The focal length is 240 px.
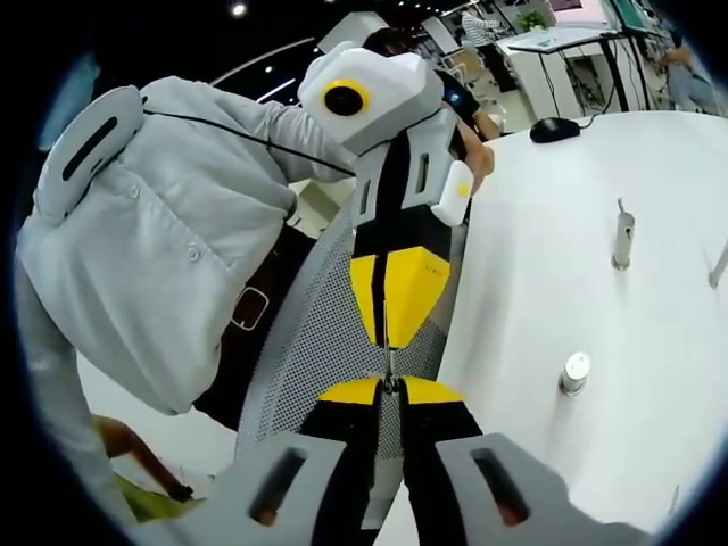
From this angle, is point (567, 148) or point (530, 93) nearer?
point (567, 148)

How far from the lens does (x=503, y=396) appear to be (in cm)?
18.2

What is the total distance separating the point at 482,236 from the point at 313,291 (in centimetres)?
23.8

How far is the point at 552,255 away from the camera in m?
0.225

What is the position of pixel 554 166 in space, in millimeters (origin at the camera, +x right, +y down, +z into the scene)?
(285, -175, 284)

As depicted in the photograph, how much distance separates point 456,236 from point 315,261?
20.9cm

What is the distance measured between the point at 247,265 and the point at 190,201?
0.087m

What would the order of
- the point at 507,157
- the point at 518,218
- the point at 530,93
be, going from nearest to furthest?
the point at 518,218
the point at 507,157
the point at 530,93

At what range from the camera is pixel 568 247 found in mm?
214

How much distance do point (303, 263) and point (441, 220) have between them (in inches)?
7.85

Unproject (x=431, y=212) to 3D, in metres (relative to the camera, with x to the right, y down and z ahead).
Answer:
(0.025, -0.029, 0.109)

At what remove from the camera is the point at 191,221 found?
0.166m

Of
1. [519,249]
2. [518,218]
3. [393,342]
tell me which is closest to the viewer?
[393,342]

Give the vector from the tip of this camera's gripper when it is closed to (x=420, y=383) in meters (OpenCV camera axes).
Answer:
(0.015, -0.012, -0.025)

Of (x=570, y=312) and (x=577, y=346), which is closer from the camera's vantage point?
(x=577, y=346)

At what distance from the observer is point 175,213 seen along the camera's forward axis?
0.155 m

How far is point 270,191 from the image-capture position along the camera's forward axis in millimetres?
264

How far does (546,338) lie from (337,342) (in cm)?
21.8

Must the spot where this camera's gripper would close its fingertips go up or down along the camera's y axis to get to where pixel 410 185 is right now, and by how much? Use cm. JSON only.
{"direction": "up", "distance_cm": 10.7}

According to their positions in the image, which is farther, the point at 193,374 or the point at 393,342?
the point at 193,374

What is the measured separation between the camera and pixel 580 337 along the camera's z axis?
6.28 inches

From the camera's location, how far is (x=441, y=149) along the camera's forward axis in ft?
0.350

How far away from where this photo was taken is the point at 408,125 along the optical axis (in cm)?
12.2

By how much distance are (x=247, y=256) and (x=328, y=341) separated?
0.124m

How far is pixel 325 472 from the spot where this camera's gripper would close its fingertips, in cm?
8.7

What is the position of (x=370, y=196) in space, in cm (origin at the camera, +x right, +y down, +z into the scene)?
(-0.5, -4.6, 13.6)

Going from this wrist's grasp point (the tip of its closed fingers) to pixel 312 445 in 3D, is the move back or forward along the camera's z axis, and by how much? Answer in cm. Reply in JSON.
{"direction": "back", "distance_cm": 7.5}
